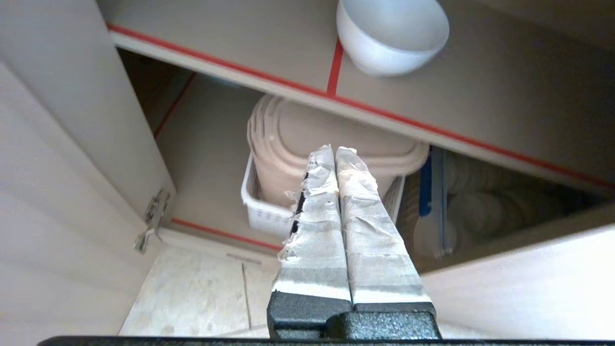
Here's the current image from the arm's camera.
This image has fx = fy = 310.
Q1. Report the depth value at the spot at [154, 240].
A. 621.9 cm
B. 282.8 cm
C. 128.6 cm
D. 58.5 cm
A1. D

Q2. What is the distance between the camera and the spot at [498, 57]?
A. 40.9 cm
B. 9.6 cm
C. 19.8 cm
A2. A

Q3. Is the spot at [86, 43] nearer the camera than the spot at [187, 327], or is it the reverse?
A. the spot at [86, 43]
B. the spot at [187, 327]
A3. A

